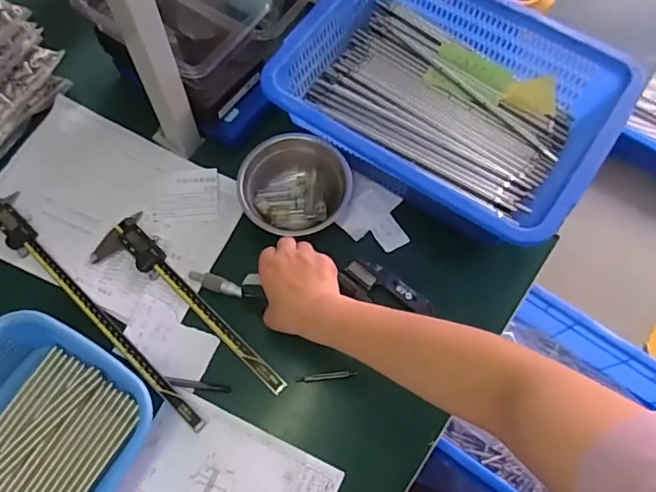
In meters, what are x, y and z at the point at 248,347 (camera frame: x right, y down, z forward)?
(-0.089, 0.115, 0.561)

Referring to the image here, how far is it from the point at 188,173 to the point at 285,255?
213 mm

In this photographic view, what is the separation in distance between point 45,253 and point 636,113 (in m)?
1.510

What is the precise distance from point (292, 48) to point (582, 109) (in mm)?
341

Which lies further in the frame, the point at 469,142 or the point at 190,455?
the point at 469,142

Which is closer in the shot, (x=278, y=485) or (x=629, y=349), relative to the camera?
(x=278, y=485)

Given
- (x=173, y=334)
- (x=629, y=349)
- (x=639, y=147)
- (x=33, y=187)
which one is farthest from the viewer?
(x=639, y=147)

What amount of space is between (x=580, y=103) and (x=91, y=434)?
0.670 m

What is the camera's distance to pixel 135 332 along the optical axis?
1.847ft

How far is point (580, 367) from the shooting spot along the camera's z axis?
87.8 centimetres

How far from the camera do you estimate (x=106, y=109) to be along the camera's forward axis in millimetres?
675

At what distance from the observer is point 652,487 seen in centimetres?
20.4

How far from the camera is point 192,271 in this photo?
1.933 ft

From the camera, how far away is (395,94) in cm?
64.1

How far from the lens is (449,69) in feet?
2.132

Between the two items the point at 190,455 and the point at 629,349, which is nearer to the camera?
the point at 190,455

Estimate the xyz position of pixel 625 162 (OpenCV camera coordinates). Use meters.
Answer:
(0.848, -0.230, 1.573)

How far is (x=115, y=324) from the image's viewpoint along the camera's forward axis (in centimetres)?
56.4

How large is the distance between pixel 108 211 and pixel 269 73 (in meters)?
0.256

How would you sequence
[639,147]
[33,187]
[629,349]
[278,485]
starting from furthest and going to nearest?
[639,147] > [629,349] > [33,187] > [278,485]

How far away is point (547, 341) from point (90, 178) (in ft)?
2.392

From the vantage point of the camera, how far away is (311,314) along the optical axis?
459mm

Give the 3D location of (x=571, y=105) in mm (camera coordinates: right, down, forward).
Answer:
(284, -162, 648)
